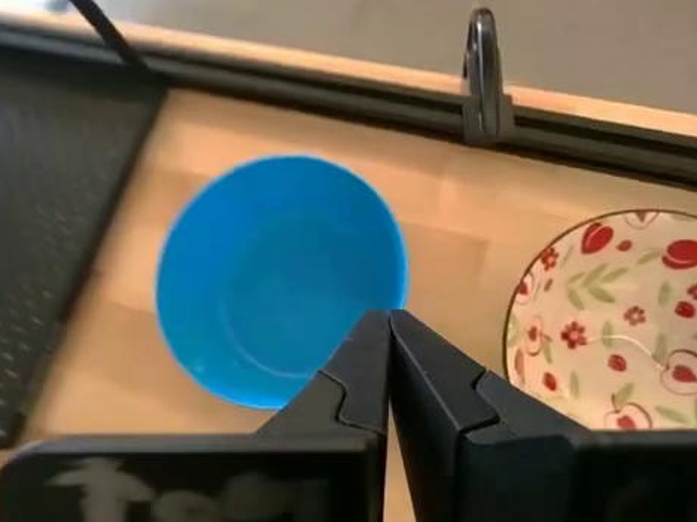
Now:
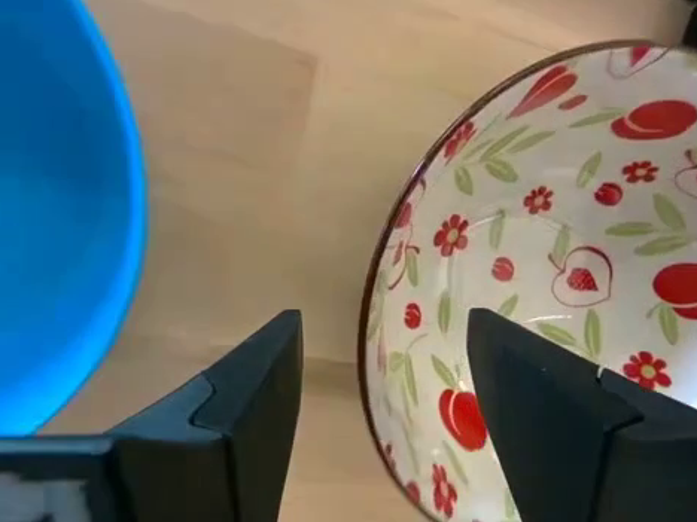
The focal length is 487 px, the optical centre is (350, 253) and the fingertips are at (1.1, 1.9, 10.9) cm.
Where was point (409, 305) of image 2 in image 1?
[546, 374]
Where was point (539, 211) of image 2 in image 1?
[638, 324]
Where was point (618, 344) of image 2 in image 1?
out of view
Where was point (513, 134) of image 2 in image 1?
[598, 269]
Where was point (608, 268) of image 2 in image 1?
out of view
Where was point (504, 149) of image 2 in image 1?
[597, 279]
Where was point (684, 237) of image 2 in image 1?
out of view
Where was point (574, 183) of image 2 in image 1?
[657, 303]
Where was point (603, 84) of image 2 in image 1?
[634, 232]
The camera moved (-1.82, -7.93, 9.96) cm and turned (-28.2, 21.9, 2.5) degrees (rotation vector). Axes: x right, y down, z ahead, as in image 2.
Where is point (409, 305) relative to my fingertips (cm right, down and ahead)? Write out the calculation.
Match in image 1: (546, 374)
Lens distortion: small
Without the rotation = (546, 374) rotated by (28.2, -21.9, -2.5) degrees = (347, 122)
Parallax in y = 122 - 305 = -183 px
Pixels from centre = 122 - 253 = -131 px
Depth = (focal length * move down - pixels from centre * move ahead) / parallax = (487 * (-7.93) - (-131) * 9.96) / (-183) = (-3861.91 - (-1304.76)) / (-183) = -2557.15 / (-183) = 14.0 cm
Right of the camera = (x - centre x) * depth / focal length = (409 - 350) * 14.0 / 487 = 1.7 cm
Down from the camera = (y - centre y) * depth / focal length = (305 - 253) * 14.0 / 487 = 1.5 cm
Offset = (right, down, depth) - fingertips = (1.7, 1.5, 14.0) - (1.1, 1.9, 10.9) = (0.6, -0.4, 3.1) cm
Between the fingers? no
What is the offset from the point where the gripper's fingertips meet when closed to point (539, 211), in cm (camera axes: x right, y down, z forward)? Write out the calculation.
Match in image 1: (638, 324)
Lens distortion: small
Without the rotation = (638, 324) rotated by (28.2, -21.9, -2.5) degrees = (428, 73)
Parallax in y = 73 - 211 = -138 px
Pixels from centre = 73 - 253 = -180 px
Depth = (focal length * move down - pixels from centre * move ahead) / parallax = (487 * (-7.93) - (-180) * 9.96) / (-138) = (-3861.91 - (-1792.8)) / (-138) = -2069.11 / (-138) = 15.0 cm
Right of the camera = (x - centre x) * depth / focal length = (539 - 350) * 15.0 / 487 = 5.8 cm
Down from the camera = (y - centre y) * depth / focal length = (211 - 253) * 15.0 / 487 = -1.3 cm
Offset = (right, down, depth) - fingertips = (5.8, -1.3, 15.0) - (1.1, 1.9, 10.9) = (4.7, -3.2, 4.1) cm
Between the fingers? no
